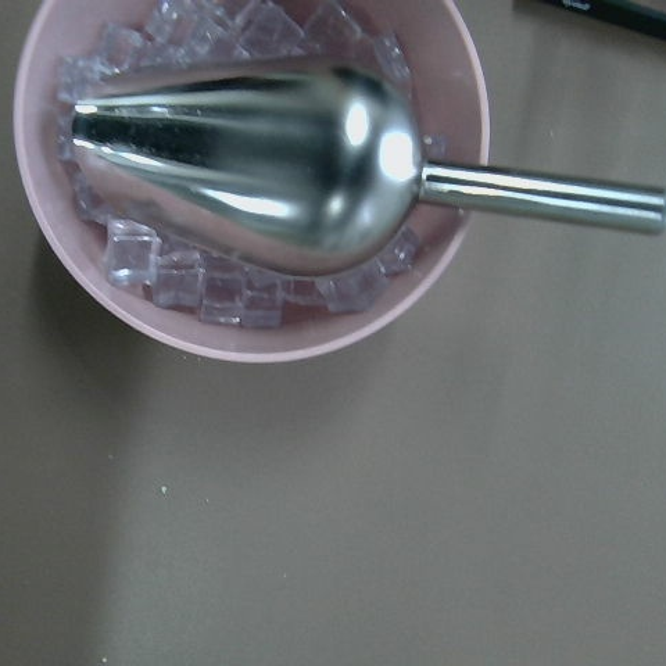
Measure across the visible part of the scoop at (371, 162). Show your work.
Real size: about 7.3 cm
Opposite edges: (363, 68), (380, 249)
Size in pixels = sqrt((380 - 363)^2 + (249 - 68)^2) = 182 px
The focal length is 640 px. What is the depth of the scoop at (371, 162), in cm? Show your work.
Depth = focal length * real size / size in pixels = 640 * 7.3 / 182 = 25.7 cm
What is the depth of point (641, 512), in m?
0.374
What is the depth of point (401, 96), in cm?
26.4
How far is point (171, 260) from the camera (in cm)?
30.3
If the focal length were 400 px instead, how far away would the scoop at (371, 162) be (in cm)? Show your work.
Depth = focal length * real size / size in pixels = 400 * 7.3 / 182 = 16.0 cm
